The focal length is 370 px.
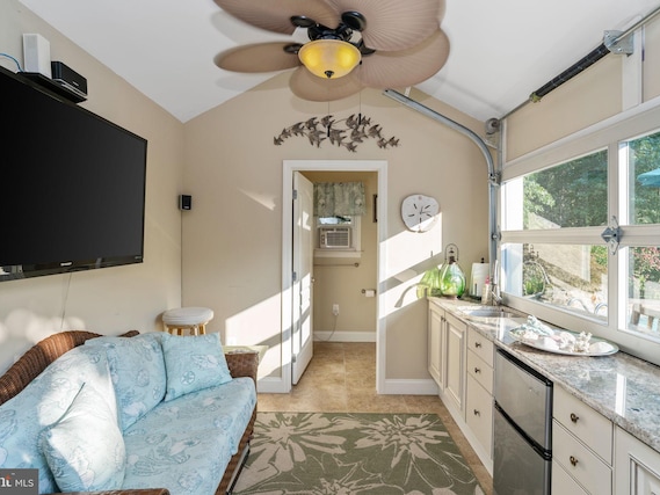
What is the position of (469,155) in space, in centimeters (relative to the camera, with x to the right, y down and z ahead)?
(123, -81, 332)

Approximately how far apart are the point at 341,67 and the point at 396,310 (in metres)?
2.38

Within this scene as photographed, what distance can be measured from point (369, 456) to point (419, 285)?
4.85 ft

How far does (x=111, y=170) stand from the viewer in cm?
201

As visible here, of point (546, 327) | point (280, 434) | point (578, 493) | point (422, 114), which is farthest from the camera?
point (422, 114)

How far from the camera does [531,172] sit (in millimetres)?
2698

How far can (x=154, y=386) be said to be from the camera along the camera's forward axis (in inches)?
79.2

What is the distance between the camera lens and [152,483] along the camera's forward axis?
138 cm

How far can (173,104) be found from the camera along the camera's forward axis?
299cm

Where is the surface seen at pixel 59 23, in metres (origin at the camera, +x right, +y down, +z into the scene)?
(-1.34, -1.11, 1.86)

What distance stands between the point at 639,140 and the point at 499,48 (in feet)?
3.17

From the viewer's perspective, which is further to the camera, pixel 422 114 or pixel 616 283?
pixel 422 114

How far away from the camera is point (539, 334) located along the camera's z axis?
74.8 inches

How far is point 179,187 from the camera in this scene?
327cm

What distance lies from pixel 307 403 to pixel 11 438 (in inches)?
88.3

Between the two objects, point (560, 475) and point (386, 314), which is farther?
point (386, 314)

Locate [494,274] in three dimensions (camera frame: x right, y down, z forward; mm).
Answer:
(1373, 223, 3126)

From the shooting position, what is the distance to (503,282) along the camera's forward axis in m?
3.14

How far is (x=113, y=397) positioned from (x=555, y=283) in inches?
104

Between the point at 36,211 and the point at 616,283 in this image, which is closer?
the point at 36,211

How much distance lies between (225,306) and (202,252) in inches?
21.0

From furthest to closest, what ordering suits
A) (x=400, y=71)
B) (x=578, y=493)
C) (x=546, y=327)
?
(x=546, y=327)
(x=400, y=71)
(x=578, y=493)

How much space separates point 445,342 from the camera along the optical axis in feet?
9.51
